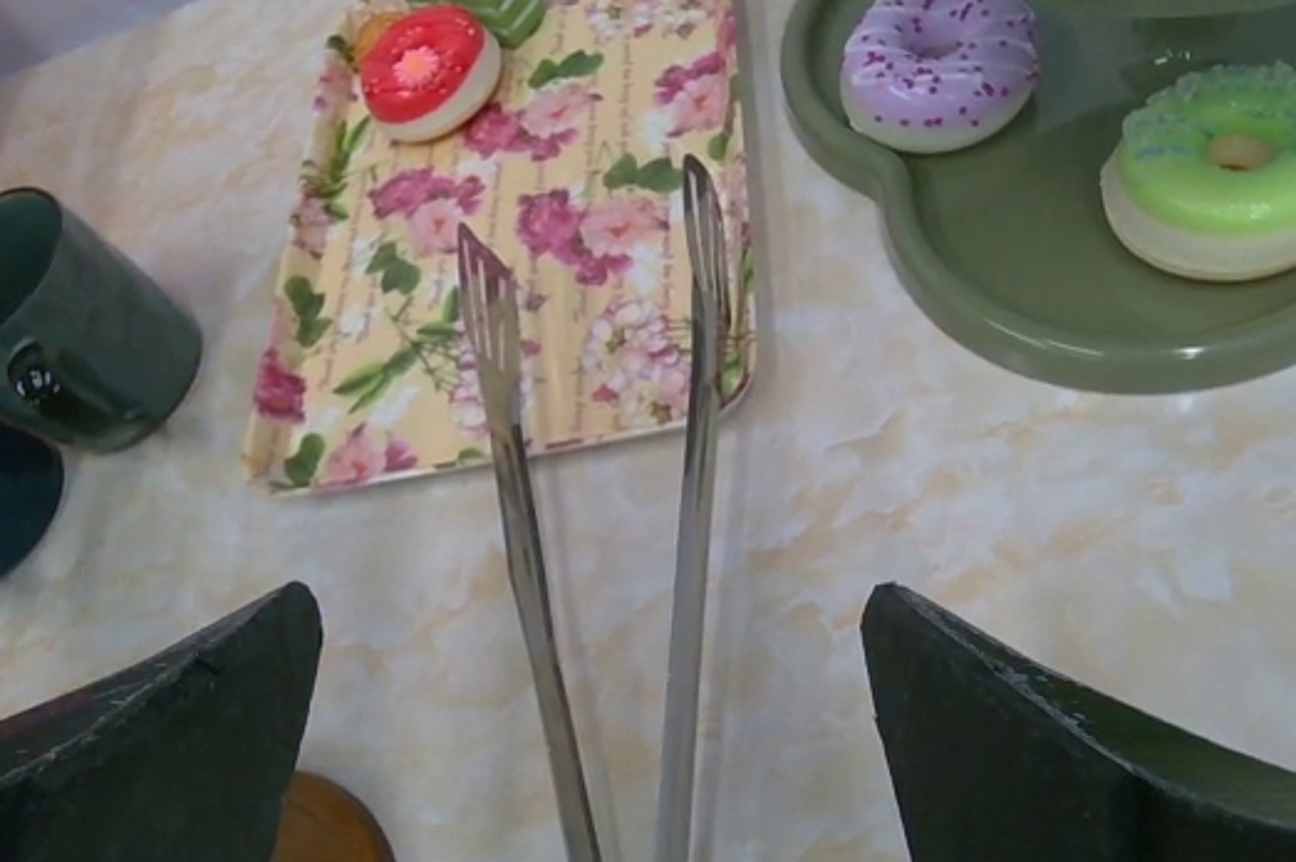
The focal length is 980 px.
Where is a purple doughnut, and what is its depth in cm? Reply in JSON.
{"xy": [940, 58], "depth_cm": 34.6}
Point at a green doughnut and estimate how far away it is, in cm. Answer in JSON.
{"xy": [1237, 152], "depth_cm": 28.4}
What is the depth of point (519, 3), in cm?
45.3
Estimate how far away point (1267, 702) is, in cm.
24.7
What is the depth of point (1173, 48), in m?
0.337
